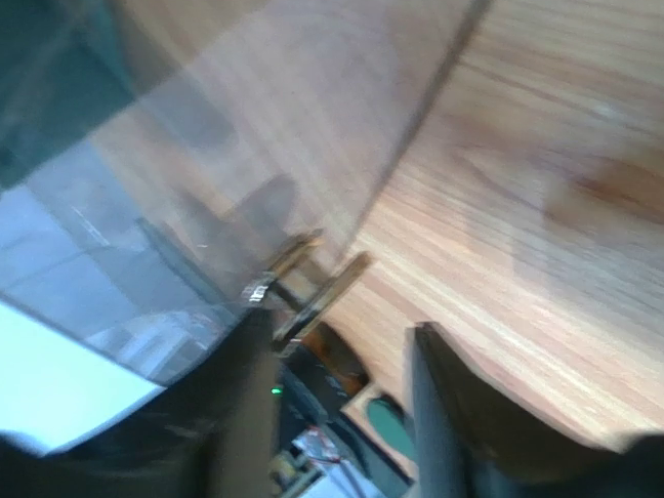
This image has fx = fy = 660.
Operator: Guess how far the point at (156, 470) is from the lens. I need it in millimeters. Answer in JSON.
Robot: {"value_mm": 62}
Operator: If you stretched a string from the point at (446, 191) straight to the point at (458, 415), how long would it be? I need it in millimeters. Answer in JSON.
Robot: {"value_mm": 71}
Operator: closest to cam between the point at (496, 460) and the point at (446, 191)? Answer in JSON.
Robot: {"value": "point at (496, 460)"}
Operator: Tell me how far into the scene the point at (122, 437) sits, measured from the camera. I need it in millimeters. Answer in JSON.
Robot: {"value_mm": 81}
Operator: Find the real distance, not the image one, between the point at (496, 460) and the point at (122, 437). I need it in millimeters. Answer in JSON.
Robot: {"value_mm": 44}
